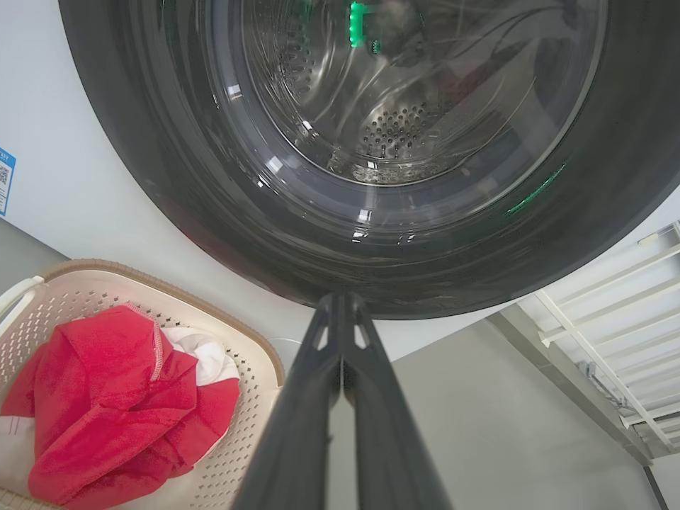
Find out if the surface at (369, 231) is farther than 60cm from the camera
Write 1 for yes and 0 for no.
0
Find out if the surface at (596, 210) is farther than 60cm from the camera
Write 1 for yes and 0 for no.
0
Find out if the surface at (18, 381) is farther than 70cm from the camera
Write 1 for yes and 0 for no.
0
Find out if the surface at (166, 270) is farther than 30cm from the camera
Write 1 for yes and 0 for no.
1
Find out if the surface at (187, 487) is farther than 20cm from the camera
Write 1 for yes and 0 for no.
1
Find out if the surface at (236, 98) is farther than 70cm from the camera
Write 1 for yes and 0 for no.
0
